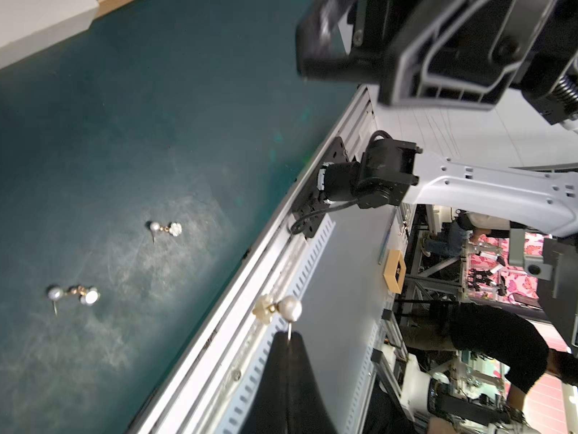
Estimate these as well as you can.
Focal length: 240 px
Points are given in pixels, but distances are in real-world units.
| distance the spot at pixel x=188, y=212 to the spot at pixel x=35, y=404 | 16.3 cm |
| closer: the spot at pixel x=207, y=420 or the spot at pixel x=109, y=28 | the spot at pixel x=109, y=28 |
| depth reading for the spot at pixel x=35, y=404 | 16.7 cm |
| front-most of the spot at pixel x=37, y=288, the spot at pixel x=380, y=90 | the spot at pixel x=380, y=90 |
